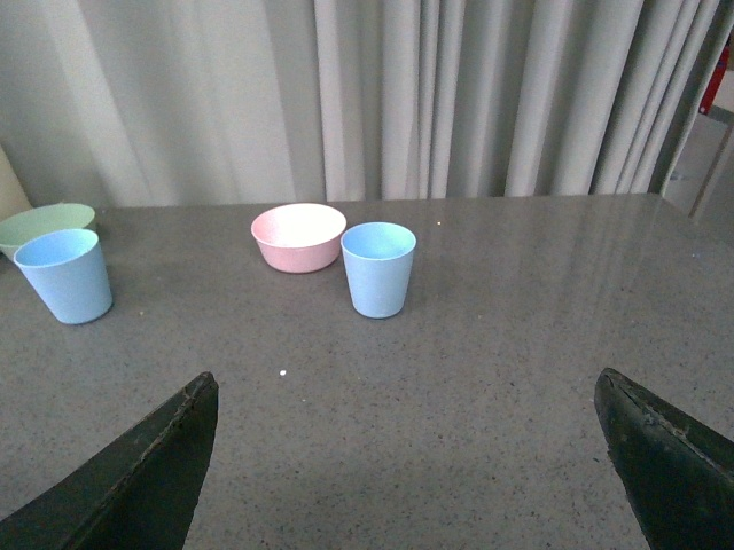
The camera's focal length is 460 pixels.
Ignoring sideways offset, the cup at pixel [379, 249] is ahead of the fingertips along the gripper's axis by 37.9 cm.
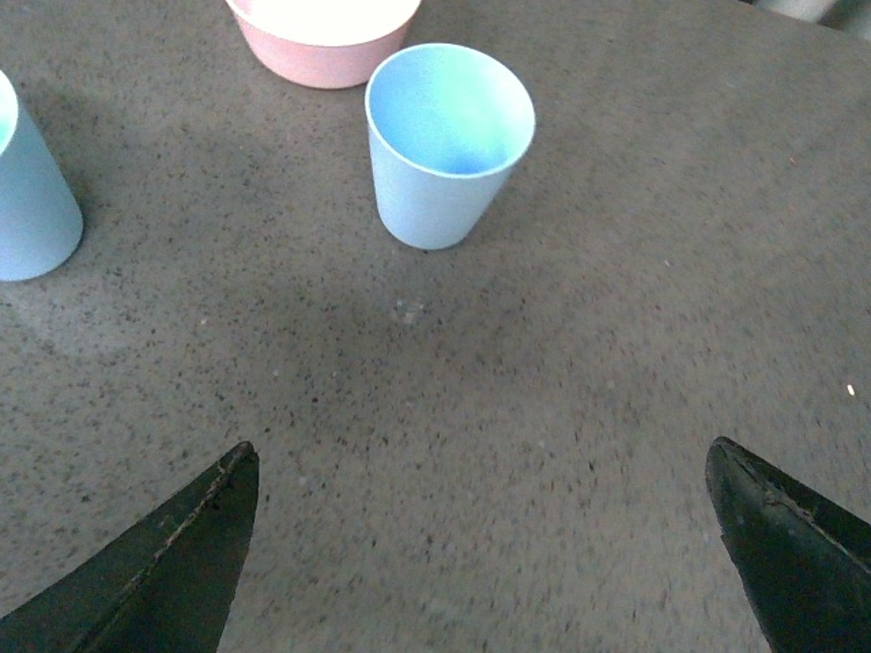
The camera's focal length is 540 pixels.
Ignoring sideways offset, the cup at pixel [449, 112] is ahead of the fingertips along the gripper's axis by 22.2 cm.
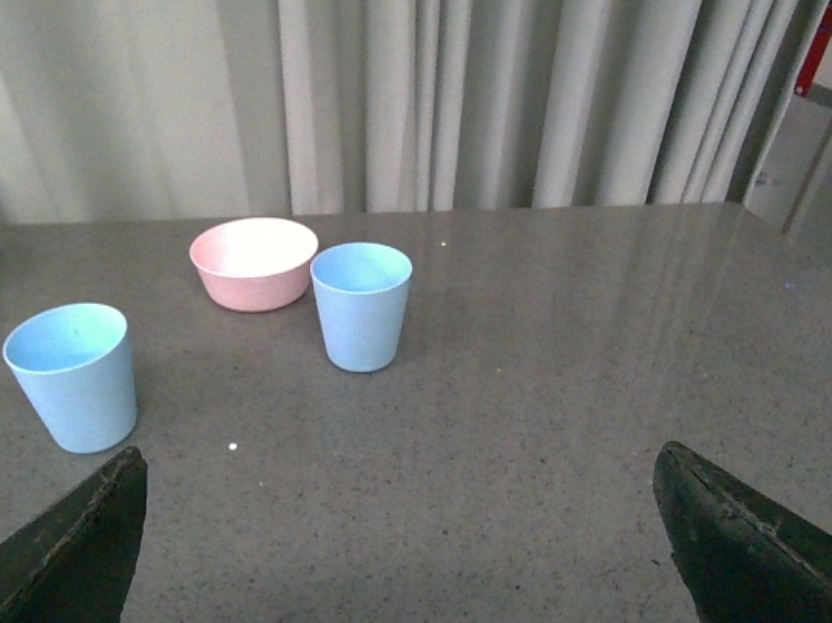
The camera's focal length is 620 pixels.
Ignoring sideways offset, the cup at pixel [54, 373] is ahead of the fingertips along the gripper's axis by 22.8 cm.
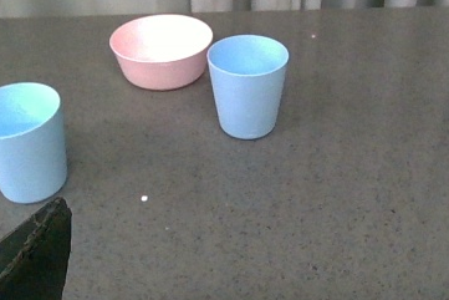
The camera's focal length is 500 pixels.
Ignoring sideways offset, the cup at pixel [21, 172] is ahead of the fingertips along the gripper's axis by 23.8 cm.
